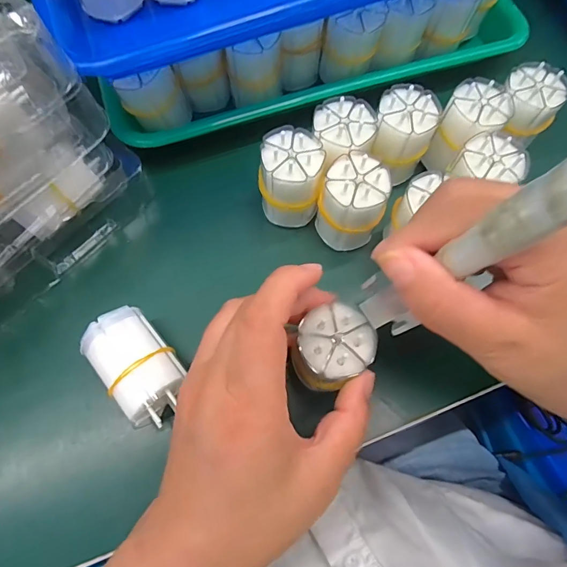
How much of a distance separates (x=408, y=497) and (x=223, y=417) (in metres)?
0.164

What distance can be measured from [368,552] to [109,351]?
0.666 feet

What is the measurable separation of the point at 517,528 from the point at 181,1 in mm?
406

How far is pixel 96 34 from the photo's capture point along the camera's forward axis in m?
0.252

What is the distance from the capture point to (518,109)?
253mm

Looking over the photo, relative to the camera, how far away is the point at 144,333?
0.740 feet

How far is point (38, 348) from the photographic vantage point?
10.62 inches

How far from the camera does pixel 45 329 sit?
0.885 ft

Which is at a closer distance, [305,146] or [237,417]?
[237,417]

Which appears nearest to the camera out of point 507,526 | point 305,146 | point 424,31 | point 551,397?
point 551,397

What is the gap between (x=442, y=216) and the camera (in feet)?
0.526

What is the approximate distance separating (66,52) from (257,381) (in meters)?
0.226

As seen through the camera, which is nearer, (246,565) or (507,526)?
(246,565)

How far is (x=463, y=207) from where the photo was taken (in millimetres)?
156

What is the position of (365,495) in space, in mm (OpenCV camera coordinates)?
(58, 151, 288)

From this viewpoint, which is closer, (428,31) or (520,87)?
(520,87)

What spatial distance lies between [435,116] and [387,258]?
13.7 cm

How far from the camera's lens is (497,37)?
1.081 feet

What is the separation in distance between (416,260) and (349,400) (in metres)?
0.077

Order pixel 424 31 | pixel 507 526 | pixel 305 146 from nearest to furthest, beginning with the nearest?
pixel 305 146
pixel 507 526
pixel 424 31

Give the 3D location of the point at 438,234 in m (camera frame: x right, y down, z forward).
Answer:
(0.062, -0.019, 0.162)

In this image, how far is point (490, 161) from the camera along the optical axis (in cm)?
23.8

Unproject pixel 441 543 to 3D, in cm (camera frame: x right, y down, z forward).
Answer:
(8.4, 13.8, 21.4)
